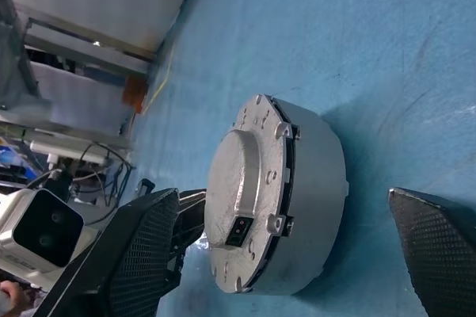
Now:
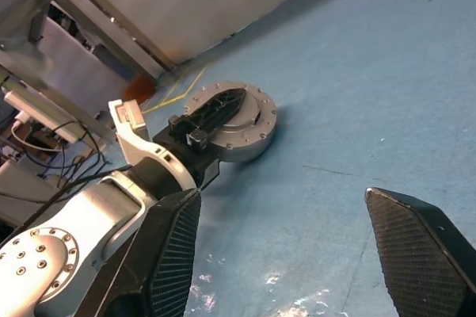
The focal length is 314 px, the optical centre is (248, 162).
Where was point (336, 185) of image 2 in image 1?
hidden
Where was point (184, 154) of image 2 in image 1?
moved
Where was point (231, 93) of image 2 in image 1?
moved
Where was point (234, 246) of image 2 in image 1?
hidden
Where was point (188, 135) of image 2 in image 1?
moved
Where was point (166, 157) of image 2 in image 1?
moved
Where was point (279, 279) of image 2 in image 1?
hidden
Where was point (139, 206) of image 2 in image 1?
hidden
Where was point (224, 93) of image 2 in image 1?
moved
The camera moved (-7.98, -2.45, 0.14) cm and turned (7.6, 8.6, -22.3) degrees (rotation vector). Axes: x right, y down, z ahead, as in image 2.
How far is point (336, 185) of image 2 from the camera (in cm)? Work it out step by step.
In image 1: hidden, so can't triangulate
Estimated depth ≈ 24.1 cm
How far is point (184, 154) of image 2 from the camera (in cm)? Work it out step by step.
In image 1: it moved, so can't triangulate
Estimated depth ≈ 28.1 cm
